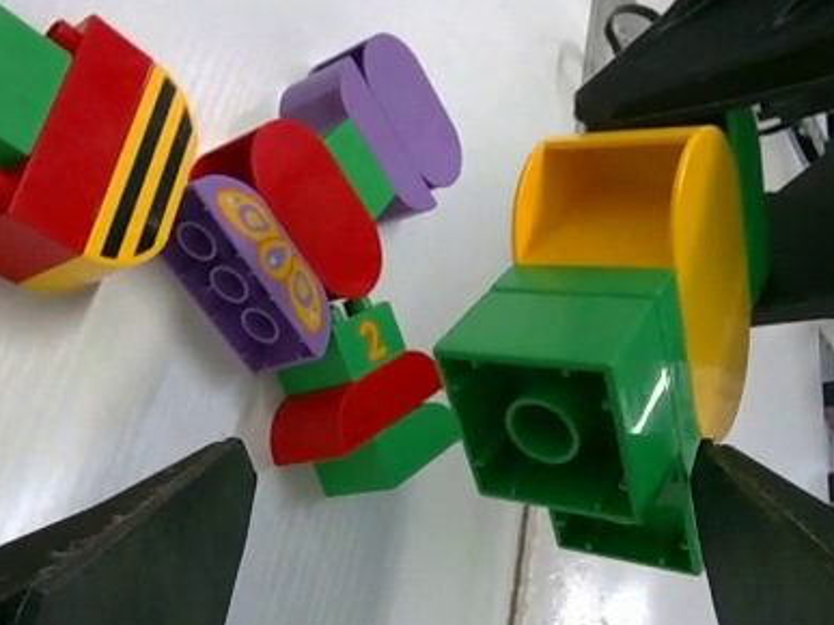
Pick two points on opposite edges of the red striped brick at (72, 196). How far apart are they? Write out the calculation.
True size ≈ 6.9 cm
Endpoints: (20, 284), (154, 61)
Apparent size = √((154 - 20)² + (284 - 61)²) = 260 px
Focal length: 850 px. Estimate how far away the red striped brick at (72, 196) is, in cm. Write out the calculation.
Distance from the camera = focal length · true size / apparent size = 850 · 6.9 / 260 = 22.6 cm
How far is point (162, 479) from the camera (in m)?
0.126
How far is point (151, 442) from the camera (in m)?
0.241
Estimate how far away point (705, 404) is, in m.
0.159
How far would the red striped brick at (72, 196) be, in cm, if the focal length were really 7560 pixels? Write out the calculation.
Distance from the camera = focal length · true size / apparent size = 7560 · 6.9 / 260 = 200.6 cm
